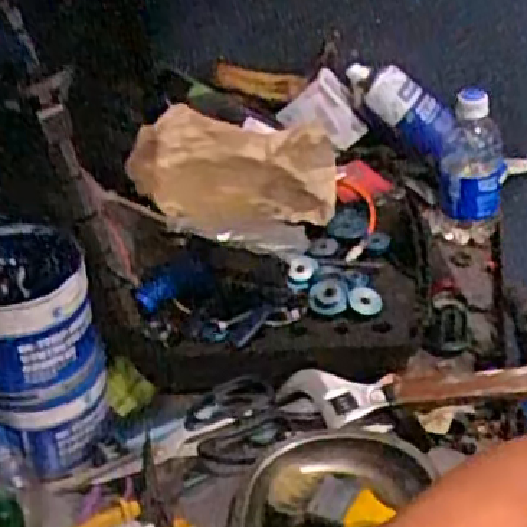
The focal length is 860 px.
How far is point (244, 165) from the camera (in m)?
0.803
